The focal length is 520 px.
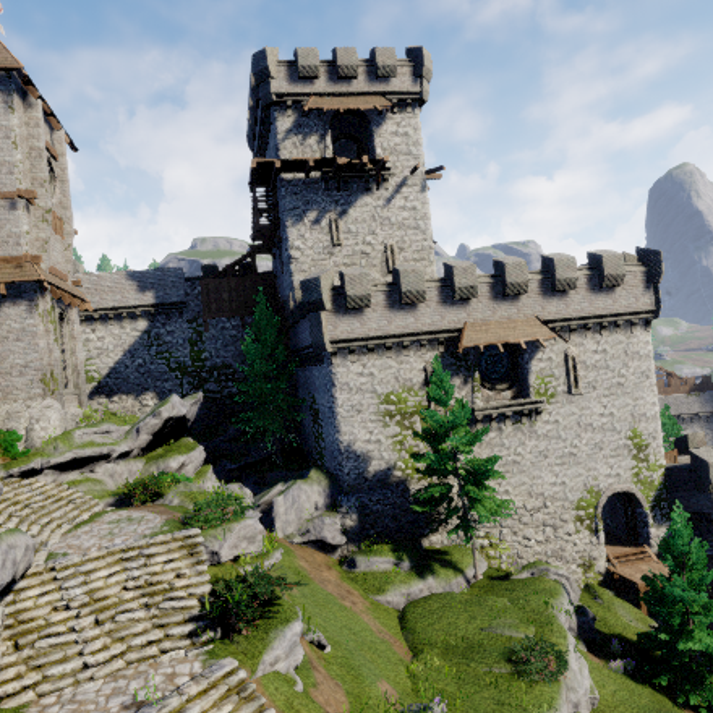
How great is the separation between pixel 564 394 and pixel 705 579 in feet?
36.8

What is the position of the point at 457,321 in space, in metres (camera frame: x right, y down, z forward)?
(5.45, -1.90, 28.88)

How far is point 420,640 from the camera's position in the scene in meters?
20.7

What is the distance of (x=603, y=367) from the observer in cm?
3136

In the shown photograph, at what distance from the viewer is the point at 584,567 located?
98.3ft

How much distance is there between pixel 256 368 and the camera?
33340mm

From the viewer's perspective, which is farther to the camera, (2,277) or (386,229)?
(386,229)

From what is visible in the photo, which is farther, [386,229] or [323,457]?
[386,229]

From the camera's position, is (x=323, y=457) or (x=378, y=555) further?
(x=323, y=457)

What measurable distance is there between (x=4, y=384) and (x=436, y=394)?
19171 millimetres

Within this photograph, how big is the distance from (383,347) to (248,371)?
34.2 feet

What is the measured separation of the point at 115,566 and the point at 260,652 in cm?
475

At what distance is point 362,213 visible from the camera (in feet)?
111

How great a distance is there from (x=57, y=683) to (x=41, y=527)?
6656mm

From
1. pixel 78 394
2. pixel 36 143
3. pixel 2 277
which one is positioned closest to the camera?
pixel 2 277

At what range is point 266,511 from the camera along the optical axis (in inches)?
1108

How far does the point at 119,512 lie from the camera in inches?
733

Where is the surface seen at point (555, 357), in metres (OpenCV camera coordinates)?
(11.26, 0.05, 30.65)

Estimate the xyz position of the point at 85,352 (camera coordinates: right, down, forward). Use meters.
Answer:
(-19.95, -0.30, 36.63)

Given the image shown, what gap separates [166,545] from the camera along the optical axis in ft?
48.3

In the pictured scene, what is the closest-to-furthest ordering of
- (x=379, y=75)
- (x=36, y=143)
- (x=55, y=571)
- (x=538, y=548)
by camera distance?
(x=55, y=571)
(x=36, y=143)
(x=538, y=548)
(x=379, y=75)

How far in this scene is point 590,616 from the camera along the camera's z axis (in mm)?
25200

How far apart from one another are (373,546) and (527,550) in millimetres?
9185
